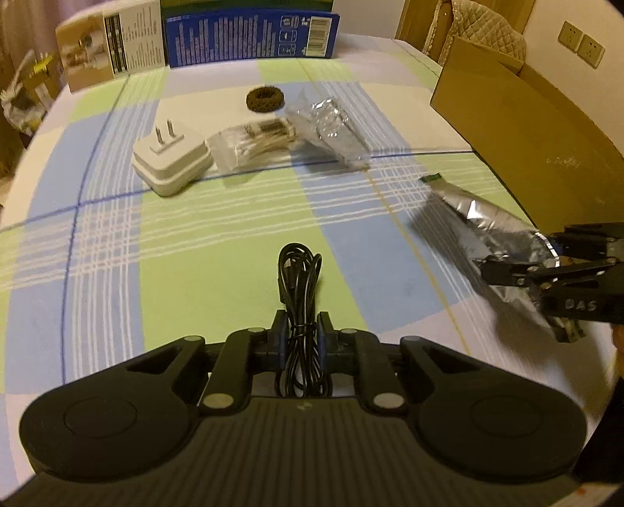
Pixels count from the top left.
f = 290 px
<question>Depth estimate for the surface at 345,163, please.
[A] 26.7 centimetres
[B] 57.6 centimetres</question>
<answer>[A]</answer>
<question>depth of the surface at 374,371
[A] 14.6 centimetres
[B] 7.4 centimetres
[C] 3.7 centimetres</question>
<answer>[B]</answer>
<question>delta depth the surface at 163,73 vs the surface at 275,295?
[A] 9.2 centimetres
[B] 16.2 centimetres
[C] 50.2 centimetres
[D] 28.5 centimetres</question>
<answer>[B]</answer>
